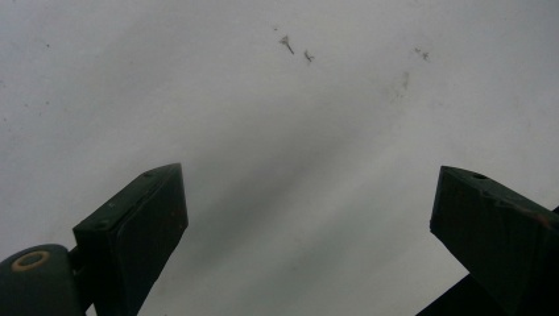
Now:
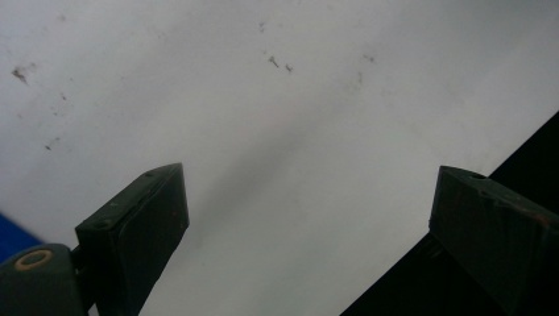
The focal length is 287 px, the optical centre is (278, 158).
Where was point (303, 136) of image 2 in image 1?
[318, 155]
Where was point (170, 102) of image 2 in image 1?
[123, 92]
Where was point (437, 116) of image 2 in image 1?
[491, 139]
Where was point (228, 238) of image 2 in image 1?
[201, 286]
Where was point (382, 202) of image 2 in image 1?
[408, 244]
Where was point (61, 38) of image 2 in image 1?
out of view
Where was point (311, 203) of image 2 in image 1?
[318, 243]
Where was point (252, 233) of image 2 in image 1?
[235, 280]
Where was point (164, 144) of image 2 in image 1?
[111, 154]
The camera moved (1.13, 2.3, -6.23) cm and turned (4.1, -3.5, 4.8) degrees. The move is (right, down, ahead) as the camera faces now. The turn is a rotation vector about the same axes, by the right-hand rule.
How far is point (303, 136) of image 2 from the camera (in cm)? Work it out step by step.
Match in image 1: (318, 155)
Lens distortion: small
Without the rotation = (318, 155) rotated by (-4.1, 3.5, -4.8) degrees = (337, 171)
Disparity in y = 171 - 136 = 35 px
Pixels from centre = 171 - 158 = 13 px
Depth = (focal length * move down - pixels from centre * move ahead) / disparity = (287 * 2.3 - 13 * (-6.23)) / 35 = (660.1 - (-80.99)) / 35 = 741.09 / 35 = 21.2 cm
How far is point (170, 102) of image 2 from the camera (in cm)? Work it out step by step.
Match in image 1: (123, 92)
Lens distortion: small
Without the rotation = (123, 92) rotated by (-4.1, 3.5, -4.8) degrees = (143, 127)
Disparity in x = 143 - 170 = -27 px
Pixels from centre = 143 - 278 = -135 px
Depth = (focal length * move right - pixels from centre * move ahead) / disparity = (287 * 1.13 - (-135) * (-6.23)) / (-27) = (324.31 - 841.05) / (-27) = -516.74 / (-27) = 19.1 cm
